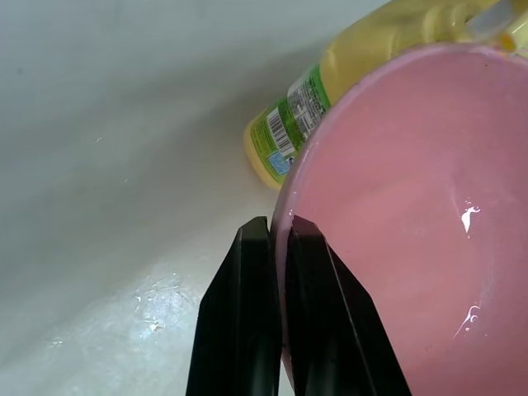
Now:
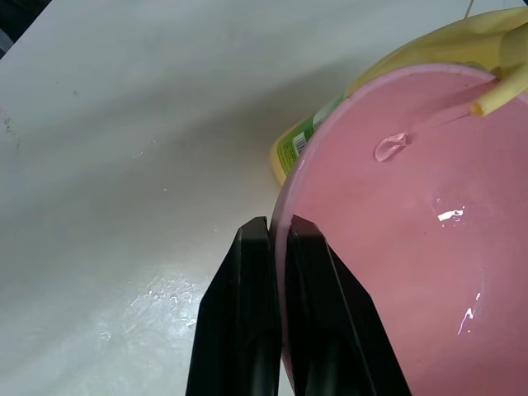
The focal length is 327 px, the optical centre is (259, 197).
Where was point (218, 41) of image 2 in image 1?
[186, 15]
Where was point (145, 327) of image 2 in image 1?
[103, 330]
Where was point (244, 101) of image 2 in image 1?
[216, 81]
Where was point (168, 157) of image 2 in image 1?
[130, 141]
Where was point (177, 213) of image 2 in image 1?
[140, 203]
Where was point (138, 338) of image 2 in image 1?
[94, 343]
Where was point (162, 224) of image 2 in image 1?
[122, 216]
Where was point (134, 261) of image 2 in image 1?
[89, 257]
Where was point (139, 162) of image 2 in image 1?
[96, 146]
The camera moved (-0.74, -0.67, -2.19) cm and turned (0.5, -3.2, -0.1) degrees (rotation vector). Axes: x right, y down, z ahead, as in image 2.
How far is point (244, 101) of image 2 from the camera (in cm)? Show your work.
Same point in image 1: (216, 81)
Lens distortion: small
Without the rotation = (216, 81) rotated by (-0.5, 3.2, 0.1) degrees = (235, 85)
Disparity in y = 85 - 101 = -16 px
Pixels from centre = 85 - 197 = -112 px
Depth = (focal length * move down - pixels from centre * move ahead) / disparity = (327 * (-0.67) - (-112) * (-2.19)) / (-16) = (-219.09 - 245.28) / (-16) = -464.37 / (-16) = 29.0 cm
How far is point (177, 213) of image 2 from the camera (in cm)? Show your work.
Same point in image 1: (140, 203)
Lens distortion: small
Without the rotation = (140, 203) rotated by (-0.5, 3.2, 0.1) degrees = (160, 206)
Disparity in x = 160 - 177 = -17 px
Pixels from centre = 160 - 259 = -99 px
Depth = (focal length * move right - pixels from centre * move ahead) / disparity = (327 * (-0.74) - (-99) * (-2.19)) / (-17) = (-241.98 - 216.81) / (-17) = -458.79 / (-17) = 27.0 cm
